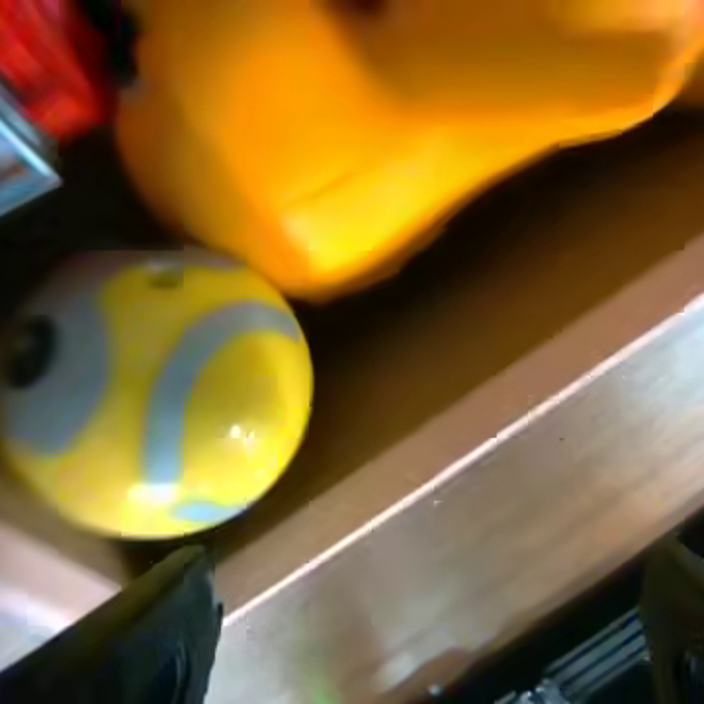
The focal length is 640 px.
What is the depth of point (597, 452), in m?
0.296
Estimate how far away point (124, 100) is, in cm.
11.8
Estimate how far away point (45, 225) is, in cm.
16.6
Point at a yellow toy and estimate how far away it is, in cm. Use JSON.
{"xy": [153, 374], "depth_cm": 9.8}
